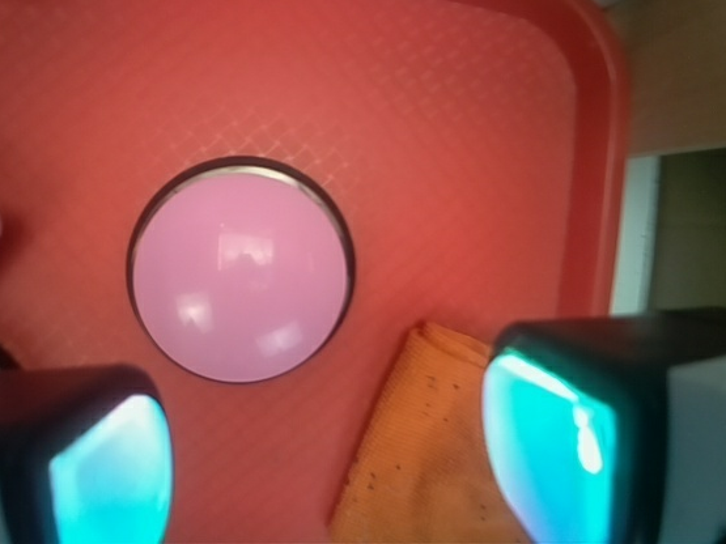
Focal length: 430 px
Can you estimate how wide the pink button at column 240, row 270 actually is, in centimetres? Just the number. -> 8
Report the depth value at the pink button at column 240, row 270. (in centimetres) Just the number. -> 15
